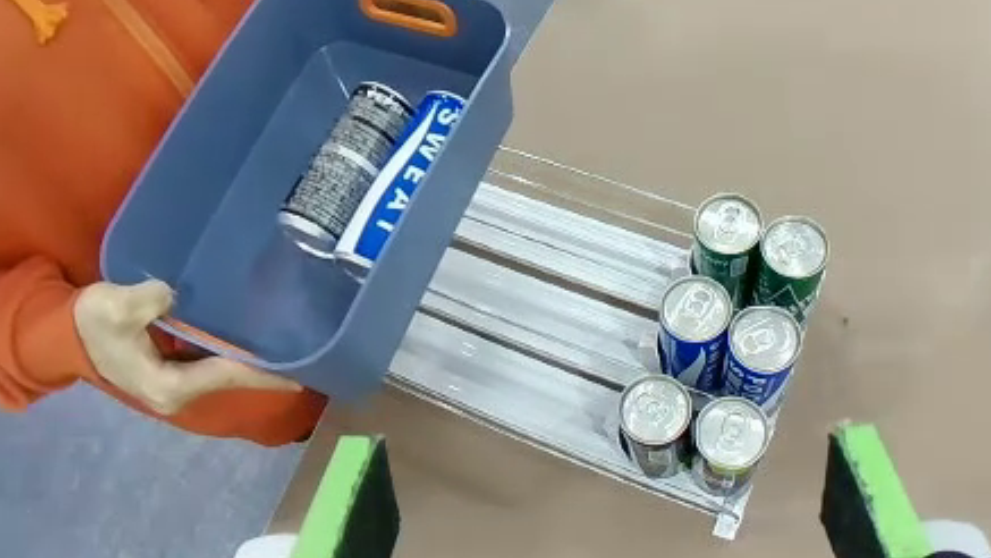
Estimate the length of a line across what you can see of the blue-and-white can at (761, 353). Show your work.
Physical span ≈ 4.8 cm
Endpoints: (730, 343), (794, 365)
Apparent span = √((794 − 730)² + (365 − 343)²) = 68 px
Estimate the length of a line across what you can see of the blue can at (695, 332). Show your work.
Physical span ≈ 4.8 cm
Endpoints: (660, 327), (727, 337)
Apparent span = √((727 − 660)² + (337 − 327)²) = 68 px
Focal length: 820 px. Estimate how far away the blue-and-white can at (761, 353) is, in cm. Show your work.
Depth = focal length × physical span ÷ apparent span = 820 × 4.8 ÷ 68 = 57.9 cm
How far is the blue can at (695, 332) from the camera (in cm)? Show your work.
Depth = focal length × physical span ÷ apparent span = 820 × 4.8 ÷ 68 = 57.9 cm
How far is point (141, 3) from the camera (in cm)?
51.7
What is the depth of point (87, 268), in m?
0.53
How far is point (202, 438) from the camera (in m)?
1.58
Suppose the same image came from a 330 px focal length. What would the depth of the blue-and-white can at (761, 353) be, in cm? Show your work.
Depth = focal length × physical span ÷ apparent span = 330 × 4.8 ÷ 68 = 23.3 cm
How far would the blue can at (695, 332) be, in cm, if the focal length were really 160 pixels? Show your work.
Depth = focal length × physical span ÷ apparent span = 160 × 4.8 ÷ 68 = 11.3 cm
